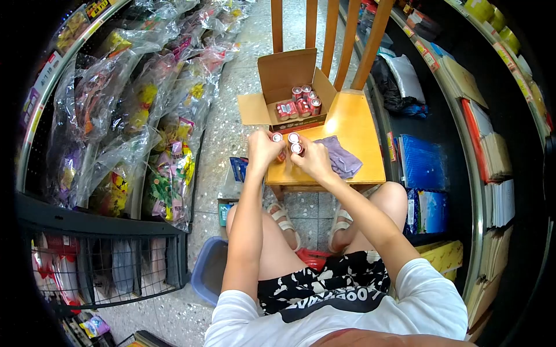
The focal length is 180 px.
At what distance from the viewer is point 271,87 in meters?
0.498

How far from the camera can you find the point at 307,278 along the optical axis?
47.1cm

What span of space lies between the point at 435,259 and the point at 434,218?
0.692ft

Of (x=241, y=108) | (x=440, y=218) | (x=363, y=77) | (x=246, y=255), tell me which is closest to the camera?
(x=246, y=255)

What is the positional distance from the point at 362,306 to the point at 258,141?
393 millimetres

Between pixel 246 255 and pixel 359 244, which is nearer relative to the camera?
pixel 246 255

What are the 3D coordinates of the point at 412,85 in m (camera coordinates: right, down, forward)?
(0.678, -0.488, 0.684)

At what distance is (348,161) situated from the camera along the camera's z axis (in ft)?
1.640

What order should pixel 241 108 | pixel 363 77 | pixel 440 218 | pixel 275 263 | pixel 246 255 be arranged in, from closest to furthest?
pixel 246 255, pixel 275 263, pixel 241 108, pixel 363 77, pixel 440 218

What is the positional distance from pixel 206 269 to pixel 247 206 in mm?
668

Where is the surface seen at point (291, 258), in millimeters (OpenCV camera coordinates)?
(14, 235, 473)

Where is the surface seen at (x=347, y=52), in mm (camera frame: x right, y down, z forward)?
(187, -378, 424)

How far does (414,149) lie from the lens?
69.0cm

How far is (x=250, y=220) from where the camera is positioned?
0.356 meters

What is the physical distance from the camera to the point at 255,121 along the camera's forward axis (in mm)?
471

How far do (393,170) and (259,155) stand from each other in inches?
28.66

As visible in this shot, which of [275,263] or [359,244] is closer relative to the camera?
[275,263]

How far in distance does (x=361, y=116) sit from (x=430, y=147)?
522 mm

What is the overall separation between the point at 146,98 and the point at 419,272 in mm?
995

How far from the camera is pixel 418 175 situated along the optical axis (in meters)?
0.669

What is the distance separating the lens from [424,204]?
63.0 cm

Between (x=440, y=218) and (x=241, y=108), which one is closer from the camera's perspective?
(x=241, y=108)

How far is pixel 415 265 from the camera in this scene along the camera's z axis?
0.213 meters
